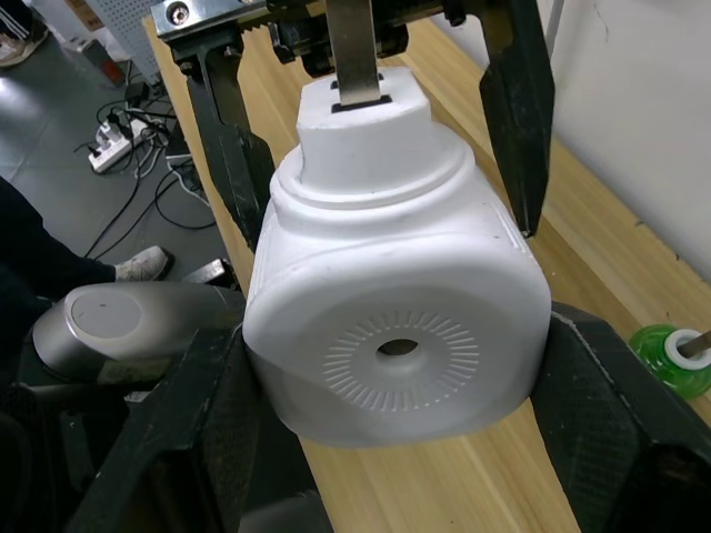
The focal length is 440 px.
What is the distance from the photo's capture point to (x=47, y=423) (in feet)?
0.915

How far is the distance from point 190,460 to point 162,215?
1359 mm

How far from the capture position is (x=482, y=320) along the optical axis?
3.00 inches

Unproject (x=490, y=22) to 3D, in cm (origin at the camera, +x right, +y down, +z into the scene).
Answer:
(3.8, -7.0, 12.3)

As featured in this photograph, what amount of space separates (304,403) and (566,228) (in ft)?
0.970

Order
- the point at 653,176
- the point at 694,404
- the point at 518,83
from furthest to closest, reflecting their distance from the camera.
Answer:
the point at 653,176 → the point at 694,404 → the point at 518,83

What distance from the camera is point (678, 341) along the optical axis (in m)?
0.232

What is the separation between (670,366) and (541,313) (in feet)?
0.713

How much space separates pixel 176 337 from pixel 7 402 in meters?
0.137

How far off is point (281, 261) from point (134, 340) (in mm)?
345

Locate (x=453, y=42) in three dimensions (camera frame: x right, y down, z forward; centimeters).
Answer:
(9.8, -22.7, 43.5)

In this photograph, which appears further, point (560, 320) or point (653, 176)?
point (653, 176)

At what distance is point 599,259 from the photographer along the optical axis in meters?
0.308

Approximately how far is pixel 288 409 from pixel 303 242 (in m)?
0.036

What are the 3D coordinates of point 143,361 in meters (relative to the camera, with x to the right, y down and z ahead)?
(-0.184, 0.082, 0.373)

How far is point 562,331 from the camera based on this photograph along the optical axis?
0.080 meters

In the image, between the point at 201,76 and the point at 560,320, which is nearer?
the point at 560,320

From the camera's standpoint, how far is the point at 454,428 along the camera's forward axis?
0.094 m

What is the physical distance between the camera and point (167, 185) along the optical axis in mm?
1338

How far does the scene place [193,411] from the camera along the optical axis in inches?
2.48

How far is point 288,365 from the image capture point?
0.081 metres

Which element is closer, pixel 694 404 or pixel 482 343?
pixel 482 343

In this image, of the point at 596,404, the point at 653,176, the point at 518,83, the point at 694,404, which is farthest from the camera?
the point at 653,176
